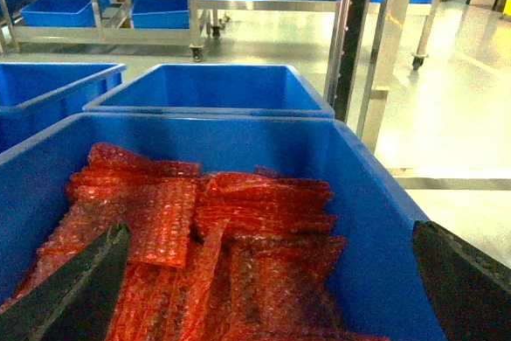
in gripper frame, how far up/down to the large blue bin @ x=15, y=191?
down by 4.6 inches

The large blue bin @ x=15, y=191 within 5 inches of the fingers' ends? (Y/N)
N

